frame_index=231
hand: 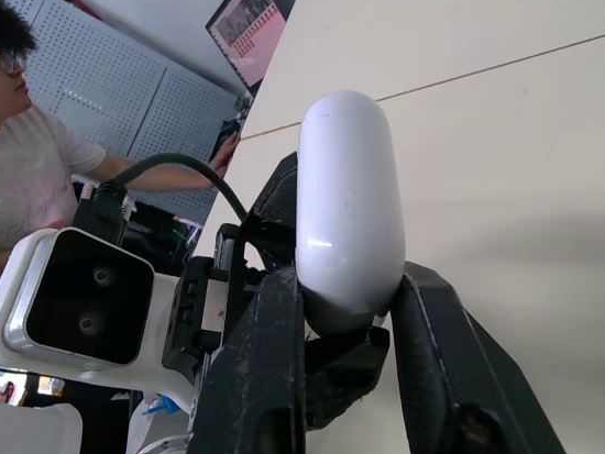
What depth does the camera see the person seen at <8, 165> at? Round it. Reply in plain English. From the lens, the person seen at <8, 165> is about 92 cm away.
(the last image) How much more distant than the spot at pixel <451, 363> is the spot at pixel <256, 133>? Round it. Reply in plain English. Along the optical axis, the spot at pixel <256, 133> is offset behind the spot at pixel <451, 363> by 61 cm.
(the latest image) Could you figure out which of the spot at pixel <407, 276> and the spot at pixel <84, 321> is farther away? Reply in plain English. Seen from the camera, of the spot at pixel <407, 276> and the spot at pixel <84, 321> the further one is the spot at pixel <84, 321>.
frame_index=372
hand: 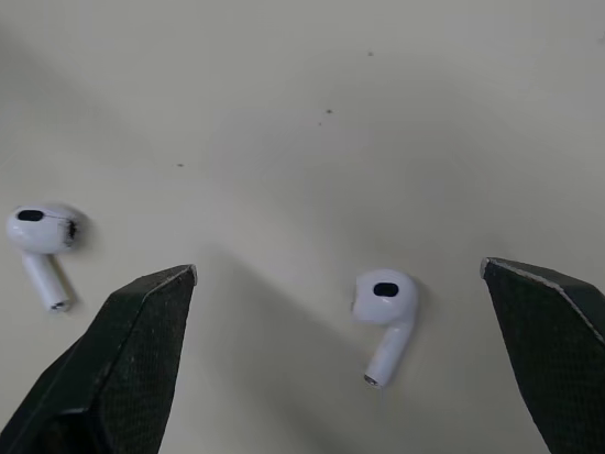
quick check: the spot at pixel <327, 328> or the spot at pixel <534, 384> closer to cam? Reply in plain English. Of the spot at pixel <327, 328> and the spot at pixel <534, 384>, nearest the camera position is the spot at pixel <534, 384>.
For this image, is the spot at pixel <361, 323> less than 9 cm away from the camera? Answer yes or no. no
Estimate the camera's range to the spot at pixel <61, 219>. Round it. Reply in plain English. The depth of the spot at pixel <61, 219> is 13 cm.
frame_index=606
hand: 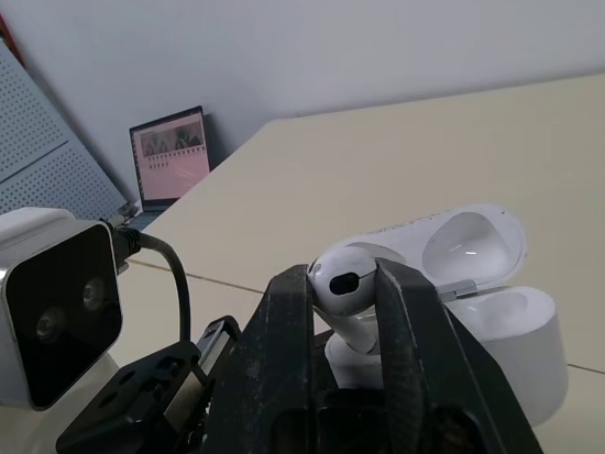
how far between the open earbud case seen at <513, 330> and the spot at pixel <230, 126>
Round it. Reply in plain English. The direct distance between the open earbud case seen at <513, 330> and the spot at pixel <230, 126> works out to 91 cm.
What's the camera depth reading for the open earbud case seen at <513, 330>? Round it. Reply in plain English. Relative to the camera, the open earbud case seen at <513, 330> sits at a depth of 9 cm.
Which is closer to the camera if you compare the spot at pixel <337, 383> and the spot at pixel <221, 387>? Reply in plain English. The spot at pixel <337, 383> and the spot at pixel <221, 387> differ in depth, and the closer of them is the spot at pixel <221, 387>.
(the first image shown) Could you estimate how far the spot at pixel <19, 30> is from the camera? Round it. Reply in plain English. Looking through the camera, the spot at pixel <19, 30> is about 86 cm away.
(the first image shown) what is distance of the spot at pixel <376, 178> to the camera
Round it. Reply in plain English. The spot at pixel <376, 178> sits 8 cm from the camera.
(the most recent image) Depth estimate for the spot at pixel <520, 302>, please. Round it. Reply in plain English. The photo places the spot at pixel <520, 302> at a depth of 10 cm.
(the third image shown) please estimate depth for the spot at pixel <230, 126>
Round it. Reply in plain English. The estimated depth of the spot at pixel <230, 126> from the camera is 94 cm.
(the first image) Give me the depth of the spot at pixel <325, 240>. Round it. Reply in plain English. The depth of the spot at pixel <325, 240> is 8 cm.
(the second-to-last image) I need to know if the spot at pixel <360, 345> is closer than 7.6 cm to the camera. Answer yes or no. no
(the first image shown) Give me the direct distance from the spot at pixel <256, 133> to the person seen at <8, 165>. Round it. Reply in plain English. A straight line from the spot at pixel <256, 133> to the person seen at <8, 165> would be 62 cm long.
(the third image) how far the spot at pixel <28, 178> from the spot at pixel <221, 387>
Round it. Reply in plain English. The actual distance between the spot at pixel <28, 178> and the spot at pixel <221, 387> is close to 130 cm.
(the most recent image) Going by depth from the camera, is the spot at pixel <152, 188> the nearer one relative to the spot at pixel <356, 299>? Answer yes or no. no
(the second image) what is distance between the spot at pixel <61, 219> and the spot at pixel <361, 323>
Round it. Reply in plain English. The 3D distance between the spot at pixel <61, 219> and the spot at pixel <361, 323> comes to 10 cm.
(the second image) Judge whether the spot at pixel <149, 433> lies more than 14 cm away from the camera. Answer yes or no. no
